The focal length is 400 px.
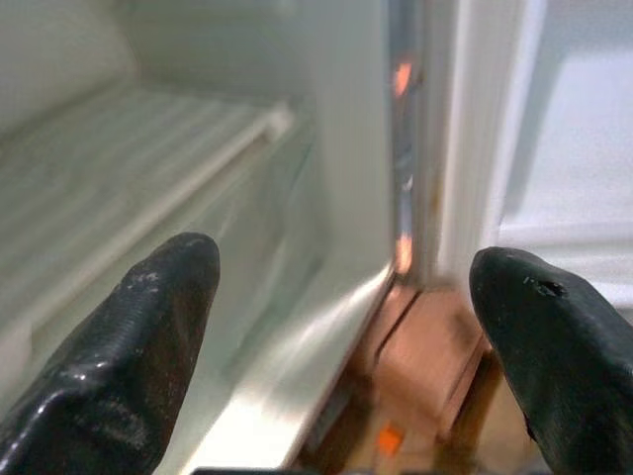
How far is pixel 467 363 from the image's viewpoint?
0.48m

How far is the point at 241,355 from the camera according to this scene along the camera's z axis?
40.7 centimetres

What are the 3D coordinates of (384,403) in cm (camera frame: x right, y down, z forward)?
(9.5, 24.2, 57.9)

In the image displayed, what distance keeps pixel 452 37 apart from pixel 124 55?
34.8 cm

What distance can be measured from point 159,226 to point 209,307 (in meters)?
0.18

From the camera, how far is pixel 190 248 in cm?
8.6

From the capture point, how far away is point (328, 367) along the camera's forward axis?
1.370 ft

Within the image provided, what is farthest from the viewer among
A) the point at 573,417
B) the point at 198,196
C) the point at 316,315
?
the point at 316,315

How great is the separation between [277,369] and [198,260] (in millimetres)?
359

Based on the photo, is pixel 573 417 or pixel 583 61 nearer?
pixel 573 417

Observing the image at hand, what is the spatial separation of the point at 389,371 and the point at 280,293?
0.570 ft

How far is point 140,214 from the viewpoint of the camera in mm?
246

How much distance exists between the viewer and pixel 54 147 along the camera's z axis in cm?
31.8

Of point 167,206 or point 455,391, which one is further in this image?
point 455,391

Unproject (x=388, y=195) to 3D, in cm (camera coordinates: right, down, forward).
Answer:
(7.4, -4.5, 42.6)

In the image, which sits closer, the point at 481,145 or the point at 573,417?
the point at 573,417

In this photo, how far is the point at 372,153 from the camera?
1.298 feet

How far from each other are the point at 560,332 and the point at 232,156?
0.881 feet

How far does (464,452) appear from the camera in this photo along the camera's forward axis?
0.53 m

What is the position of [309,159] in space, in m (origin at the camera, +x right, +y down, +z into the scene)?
(-0.010, -0.079, 0.408)

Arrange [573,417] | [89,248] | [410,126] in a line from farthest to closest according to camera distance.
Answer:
1. [410,126]
2. [89,248]
3. [573,417]

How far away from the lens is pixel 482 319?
96mm

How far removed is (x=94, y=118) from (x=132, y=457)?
360 mm
